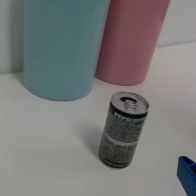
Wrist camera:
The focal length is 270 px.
Ranking the can at (123, 129) and pixel (15, 11) by distance from the camera, which comes out farther? pixel (15, 11)
Find the real distance, not the image one, between the can at (123, 129) and pixel (145, 82). [cm] 32.2 centimetres
how much behind pixel (80, 182) is pixel (46, 71)
[cm] 13.0 centimetres
